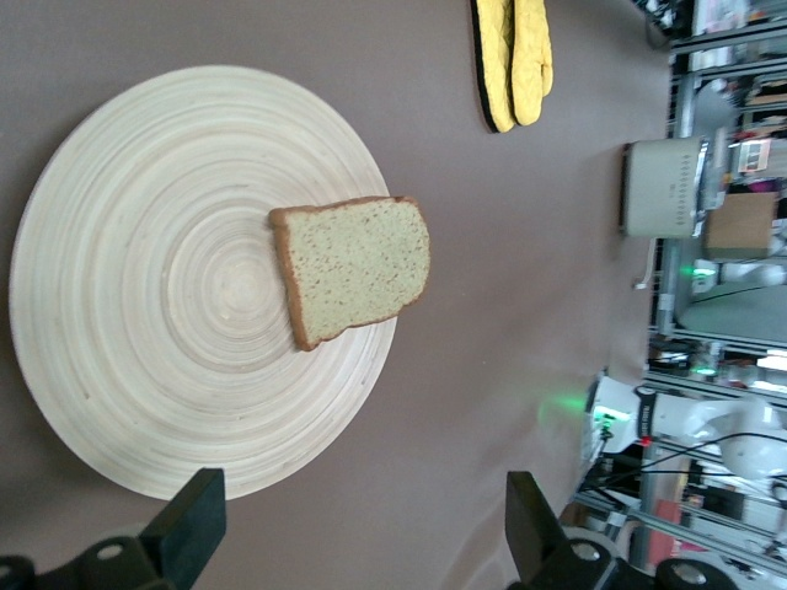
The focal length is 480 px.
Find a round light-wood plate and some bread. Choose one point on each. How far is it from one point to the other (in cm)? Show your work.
Round light-wood plate: at (162, 363), depth ~ 31.5 cm
Bread: at (353, 257), depth ~ 40.4 cm
Difference in the image plane ~ 14.2 cm
Depth difference = 40.4 - 31.5 = 8.9 cm
Total distance = sqrt(difference in the image plane**2 + depth difference**2) = sqrt(14.2**2 + 8.9**2) = 16.8 cm
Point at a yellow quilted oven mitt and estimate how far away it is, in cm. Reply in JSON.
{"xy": [531, 62], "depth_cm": 63.6}
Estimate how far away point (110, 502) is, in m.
0.31
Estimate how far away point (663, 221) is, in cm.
119.9
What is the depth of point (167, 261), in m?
0.31
